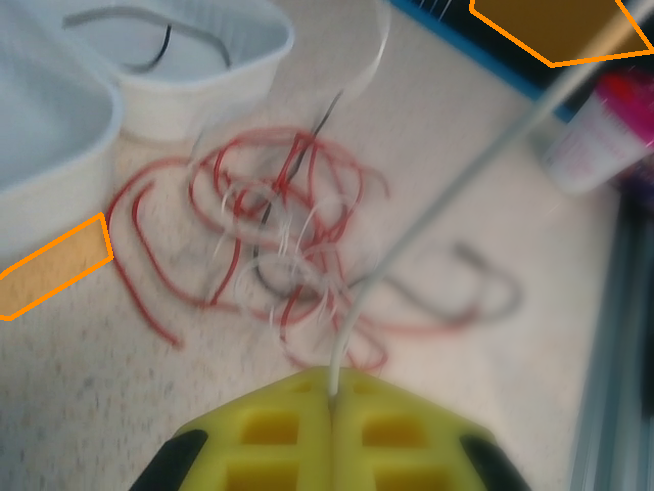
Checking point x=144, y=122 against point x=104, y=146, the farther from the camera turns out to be point x=144, y=122.
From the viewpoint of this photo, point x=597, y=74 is 54.3 centimetres away.
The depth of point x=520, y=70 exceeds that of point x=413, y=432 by 51.8 centimetres.
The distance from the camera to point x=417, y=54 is 50.6 centimetres.
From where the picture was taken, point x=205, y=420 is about 6.7 centimetres away.
